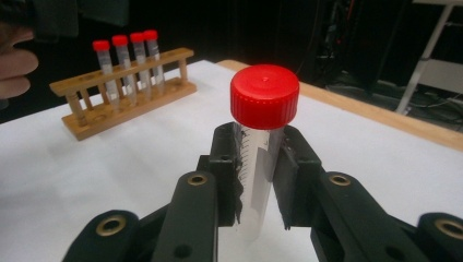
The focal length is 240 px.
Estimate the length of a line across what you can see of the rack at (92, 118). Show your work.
Real span ≈ 21.7 cm
Opposite edges: (71, 110), (187, 78)
Span in the image = √((187 - 71)² + (110 - 78)²) = 120 px
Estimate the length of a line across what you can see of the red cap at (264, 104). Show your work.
Real span ≈ 1.8 cm
Opposite edges: (264, 64), (264, 129)
Span in the image = 129 - 64 = 65 px
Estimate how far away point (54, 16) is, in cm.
13.1
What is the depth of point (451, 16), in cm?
126.8
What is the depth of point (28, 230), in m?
0.243
